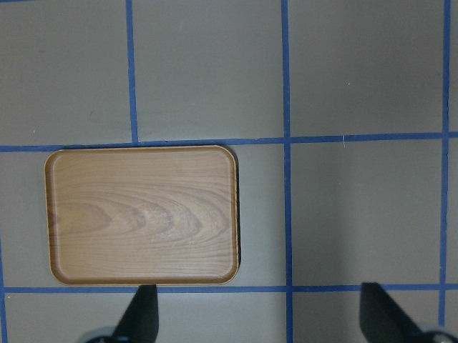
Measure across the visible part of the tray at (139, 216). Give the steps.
True size ≈ 31.2 cm
Opposite edges: (48, 219), (237, 214)
Size in pixels = √((237 − 48)² + (219 − 214)²) = 189 px
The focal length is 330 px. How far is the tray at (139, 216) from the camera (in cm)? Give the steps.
Distance = focal length × true size / size in pixels = 330 × 31.2 / 189 = 54.5 cm
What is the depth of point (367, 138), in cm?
51.4
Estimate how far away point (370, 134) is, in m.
0.514
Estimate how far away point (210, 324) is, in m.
0.546
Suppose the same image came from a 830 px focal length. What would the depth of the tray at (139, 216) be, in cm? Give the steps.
Distance = focal length × true size / size in pixels = 830 × 31.2 / 189 = 137.0 cm
